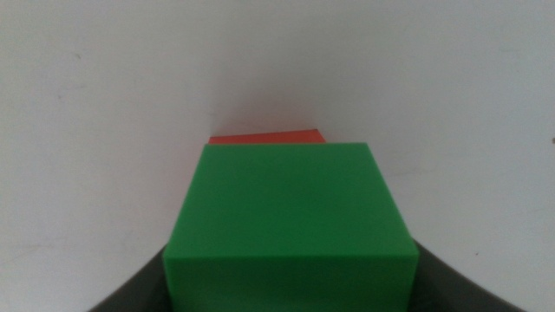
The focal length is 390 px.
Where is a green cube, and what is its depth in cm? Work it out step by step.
Pixel: (291, 241)
Edges: (174, 229), (404, 226)
Span in the image = √((404 - 174)² + (229 - 226)²) = 230 px
True span ≈ 5.8 cm
Distance from the camera = focal length × true span / span in the image = 390 × 5.8 / 230 = 9.8 cm
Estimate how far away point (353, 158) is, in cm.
13.8
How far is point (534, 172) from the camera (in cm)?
19.4
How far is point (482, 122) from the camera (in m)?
0.186
